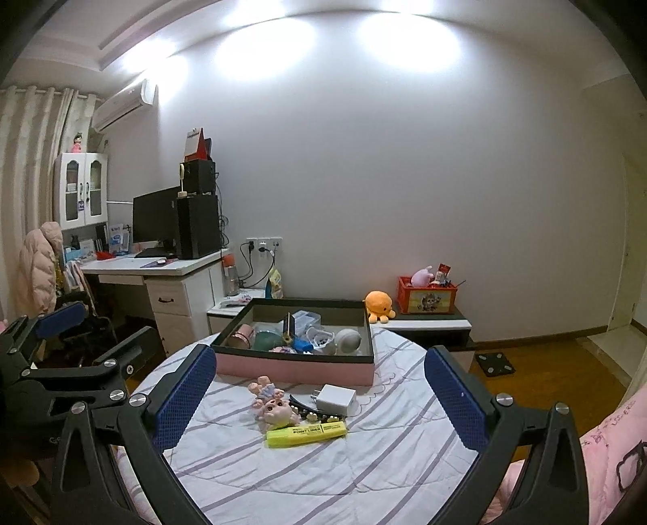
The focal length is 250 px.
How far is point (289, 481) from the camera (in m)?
0.20
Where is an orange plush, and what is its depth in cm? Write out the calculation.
Position in the image: (378, 303)
Edges: (376, 290), (383, 322)
Size in pixels = sqrt((383 - 376)**2 + (322 - 290)**2) = 33 px
True size ~ 16.6 cm
Depth = focal length * true size / size in pixels = 250 * 16.6 / 33 = 125.8 cm
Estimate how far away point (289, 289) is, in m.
1.58
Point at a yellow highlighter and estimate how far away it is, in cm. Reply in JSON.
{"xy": [290, 436], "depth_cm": 25.6}
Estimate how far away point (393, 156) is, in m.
1.27
